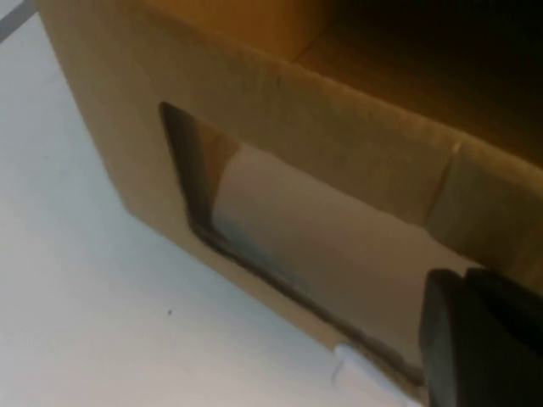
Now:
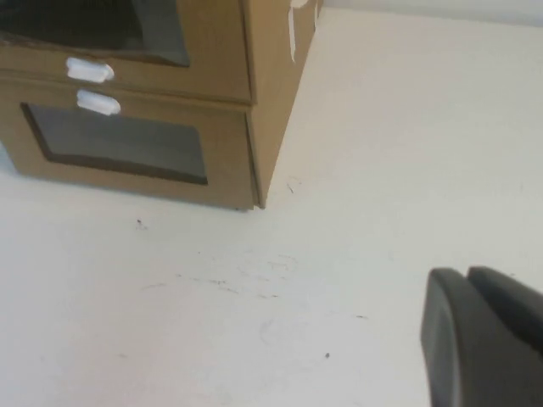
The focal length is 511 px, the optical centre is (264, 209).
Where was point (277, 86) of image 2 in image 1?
out of view
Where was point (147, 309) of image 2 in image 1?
out of view
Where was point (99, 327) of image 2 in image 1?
out of view
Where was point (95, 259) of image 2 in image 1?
out of view
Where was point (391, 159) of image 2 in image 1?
out of view
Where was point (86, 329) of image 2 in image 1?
out of view
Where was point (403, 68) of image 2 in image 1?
out of view
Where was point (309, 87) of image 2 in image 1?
out of view
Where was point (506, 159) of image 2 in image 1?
out of view
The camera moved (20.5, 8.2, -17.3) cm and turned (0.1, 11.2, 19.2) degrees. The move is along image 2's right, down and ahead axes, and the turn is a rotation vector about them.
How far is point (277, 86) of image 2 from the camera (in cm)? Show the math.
In image 1: out of view, so can't triangulate
Estimated depth ≈ 52.5 cm
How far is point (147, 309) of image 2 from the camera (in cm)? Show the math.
In image 1: out of view, so can't triangulate
Estimated depth ≈ 49.8 cm
